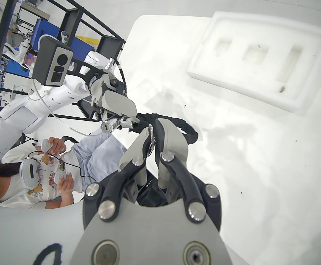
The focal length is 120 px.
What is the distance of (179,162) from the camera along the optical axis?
8.2 centimetres

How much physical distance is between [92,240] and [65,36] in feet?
3.883

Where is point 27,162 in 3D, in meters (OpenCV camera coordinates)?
(-0.670, 0.184, 0.571)

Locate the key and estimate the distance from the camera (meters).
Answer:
(151, 140), 0.114 meters

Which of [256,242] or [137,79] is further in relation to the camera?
[137,79]

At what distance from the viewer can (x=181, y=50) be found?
44.1cm

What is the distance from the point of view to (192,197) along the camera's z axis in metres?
0.061

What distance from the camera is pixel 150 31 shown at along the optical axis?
0.529 meters

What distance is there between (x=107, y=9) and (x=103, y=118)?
8.812 ft

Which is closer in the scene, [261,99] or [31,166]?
[261,99]

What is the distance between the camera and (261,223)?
280mm

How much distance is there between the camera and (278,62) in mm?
266

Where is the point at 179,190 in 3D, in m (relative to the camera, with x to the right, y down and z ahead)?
(0.013, 0.037, 0.069)

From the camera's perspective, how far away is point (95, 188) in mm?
69

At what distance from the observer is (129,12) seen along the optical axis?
158.7 cm

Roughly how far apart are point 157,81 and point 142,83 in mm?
78

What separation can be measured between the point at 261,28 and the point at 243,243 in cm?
58.5

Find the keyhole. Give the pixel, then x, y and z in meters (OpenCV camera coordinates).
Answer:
(106, 126), at (-0.068, 0.000, 0.161)

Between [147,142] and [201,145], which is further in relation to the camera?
[201,145]
